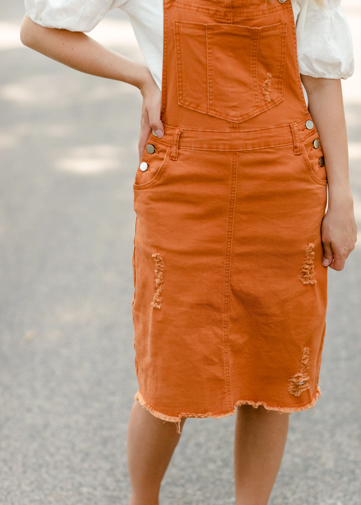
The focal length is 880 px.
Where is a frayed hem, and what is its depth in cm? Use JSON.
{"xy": [228, 413], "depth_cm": 179.7}
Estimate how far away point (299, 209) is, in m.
1.713
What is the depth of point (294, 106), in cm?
169.2
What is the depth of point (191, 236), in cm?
169.2
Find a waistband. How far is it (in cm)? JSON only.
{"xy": [237, 137], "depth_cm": 164.1}
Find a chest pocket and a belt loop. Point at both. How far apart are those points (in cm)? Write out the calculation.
Chest pocket: at (230, 68), depth ≈ 163.7 cm
Belt loop: at (175, 143), depth ≈ 165.7 cm
Gap in the image plane ≈ 17.1 cm
Depth gap = 165.7 - 163.7 = 2.0 cm
Total distance = √(gap in the image plane² + depth gap²) = √(17.1² + 2.0²) = 17.2 cm
